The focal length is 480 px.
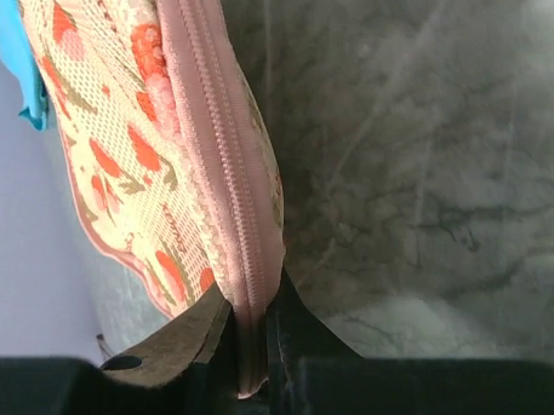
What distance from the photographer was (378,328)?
16.2 cm

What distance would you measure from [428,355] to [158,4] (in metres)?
0.122

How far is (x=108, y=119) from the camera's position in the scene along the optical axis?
18.7 centimetres

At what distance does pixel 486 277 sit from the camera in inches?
4.72

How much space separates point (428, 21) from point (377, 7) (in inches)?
0.68

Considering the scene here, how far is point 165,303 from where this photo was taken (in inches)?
8.87

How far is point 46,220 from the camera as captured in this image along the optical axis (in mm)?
770

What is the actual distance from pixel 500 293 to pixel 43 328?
80.1cm

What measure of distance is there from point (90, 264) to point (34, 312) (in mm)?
183

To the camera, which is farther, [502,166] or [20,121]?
[20,121]

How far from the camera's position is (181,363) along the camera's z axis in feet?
0.243

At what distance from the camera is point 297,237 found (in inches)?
7.45

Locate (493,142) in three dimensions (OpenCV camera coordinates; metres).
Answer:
(0.050, -0.015, 0.109)

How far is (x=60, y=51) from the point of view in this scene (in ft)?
0.623

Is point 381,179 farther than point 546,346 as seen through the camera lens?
Yes

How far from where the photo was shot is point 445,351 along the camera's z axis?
5.45 inches

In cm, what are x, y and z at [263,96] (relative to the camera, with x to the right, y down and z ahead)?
(-0.5, -4.3, 18.3)

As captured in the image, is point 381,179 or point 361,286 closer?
point 381,179

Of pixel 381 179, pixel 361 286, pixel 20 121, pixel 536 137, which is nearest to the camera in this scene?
pixel 536 137

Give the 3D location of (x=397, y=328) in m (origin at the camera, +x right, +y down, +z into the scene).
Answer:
(0.039, 0.039, 0.154)

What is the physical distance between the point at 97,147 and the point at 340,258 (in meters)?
0.117

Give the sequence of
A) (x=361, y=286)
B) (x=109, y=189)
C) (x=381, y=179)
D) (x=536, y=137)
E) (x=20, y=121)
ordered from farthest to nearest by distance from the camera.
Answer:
(x=20, y=121)
(x=109, y=189)
(x=361, y=286)
(x=381, y=179)
(x=536, y=137)

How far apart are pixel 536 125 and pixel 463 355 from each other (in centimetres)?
6.8
